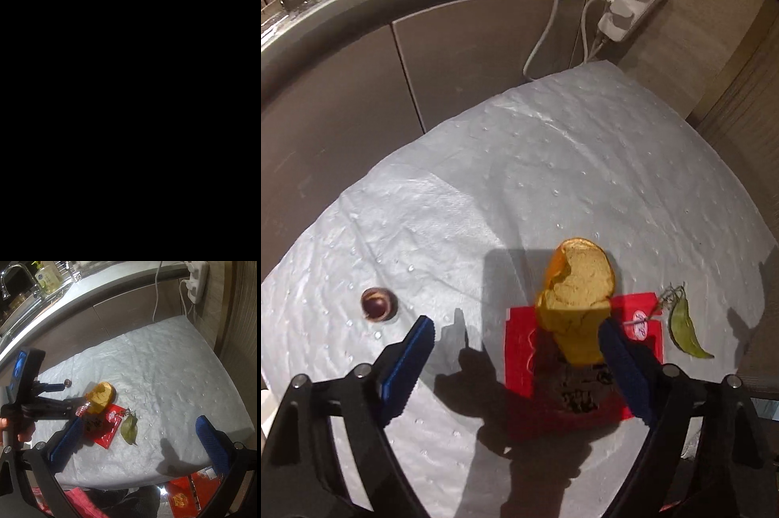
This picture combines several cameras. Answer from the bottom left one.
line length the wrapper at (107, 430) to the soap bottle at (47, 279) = 93 centimeters
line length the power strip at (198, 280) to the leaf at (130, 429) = 42 centimeters
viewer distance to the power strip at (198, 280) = 28 centimeters
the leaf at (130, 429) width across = 3 centimeters
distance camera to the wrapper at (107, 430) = 26 centimeters
